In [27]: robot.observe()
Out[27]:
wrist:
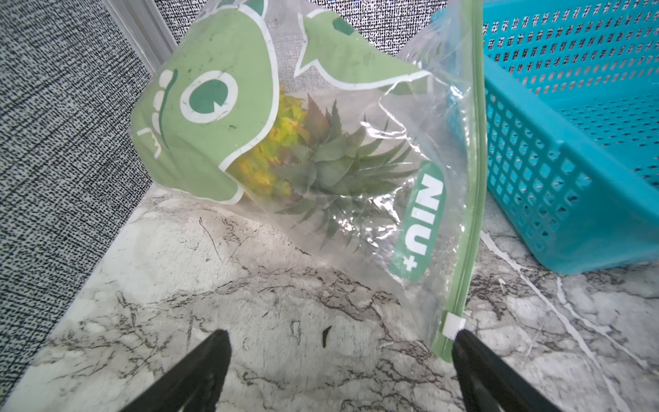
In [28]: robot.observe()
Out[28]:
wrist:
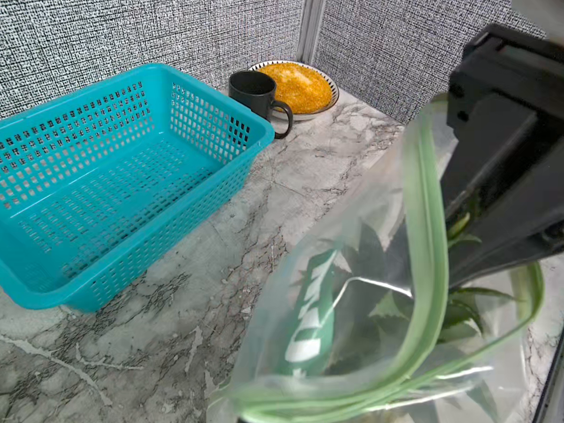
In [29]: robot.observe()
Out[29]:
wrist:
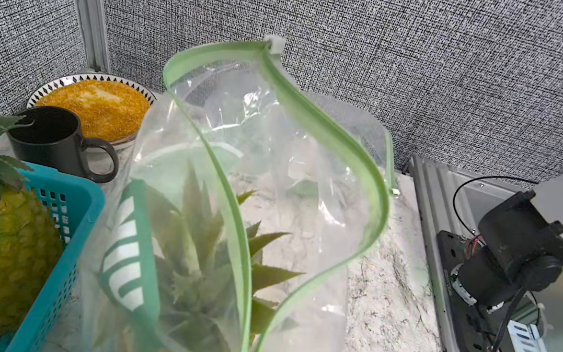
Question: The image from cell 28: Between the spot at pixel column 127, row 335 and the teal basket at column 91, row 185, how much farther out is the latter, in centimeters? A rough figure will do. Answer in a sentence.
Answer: The range offset of the teal basket at column 91, row 185 beyond the spot at pixel column 127, row 335 is 12 centimetres.

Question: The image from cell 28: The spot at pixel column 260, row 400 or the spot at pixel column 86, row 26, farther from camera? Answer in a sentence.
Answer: For the spot at pixel column 260, row 400 versus the spot at pixel column 86, row 26, the deeper object is the spot at pixel column 86, row 26.

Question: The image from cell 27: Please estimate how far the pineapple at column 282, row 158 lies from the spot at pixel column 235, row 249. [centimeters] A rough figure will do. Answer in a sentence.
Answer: The actual distance between the pineapple at column 282, row 158 and the spot at pixel column 235, row 249 is close to 11 centimetres.

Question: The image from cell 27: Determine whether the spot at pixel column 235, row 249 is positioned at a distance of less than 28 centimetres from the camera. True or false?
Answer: True

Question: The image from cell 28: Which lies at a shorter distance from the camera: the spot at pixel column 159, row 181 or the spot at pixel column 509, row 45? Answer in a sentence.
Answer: Between the spot at pixel column 159, row 181 and the spot at pixel column 509, row 45, the lens is nearest to the spot at pixel column 509, row 45.

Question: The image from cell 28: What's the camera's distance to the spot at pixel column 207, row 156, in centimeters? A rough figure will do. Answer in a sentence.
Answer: The camera sees the spot at pixel column 207, row 156 at a depth of 53 centimetres.

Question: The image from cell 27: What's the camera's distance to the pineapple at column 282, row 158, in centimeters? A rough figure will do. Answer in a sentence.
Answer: Relative to the camera, the pineapple at column 282, row 158 sits at a depth of 15 centimetres.

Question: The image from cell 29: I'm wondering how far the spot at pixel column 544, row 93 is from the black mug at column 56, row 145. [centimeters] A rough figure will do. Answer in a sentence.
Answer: The Euclidean distance from the black mug at column 56, row 145 to the spot at pixel column 544, row 93 measures 77 centimetres.

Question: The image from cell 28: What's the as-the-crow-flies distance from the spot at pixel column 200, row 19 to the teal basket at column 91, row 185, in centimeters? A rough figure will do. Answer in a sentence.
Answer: The spot at pixel column 200, row 19 and the teal basket at column 91, row 185 sit about 37 centimetres from each other.

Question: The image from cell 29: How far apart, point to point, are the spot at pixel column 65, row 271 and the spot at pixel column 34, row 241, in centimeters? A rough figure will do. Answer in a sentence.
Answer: The spot at pixel column 65, row 271 and the spot at pixel column 34, row 241 sit about 4 centimetres from each other.

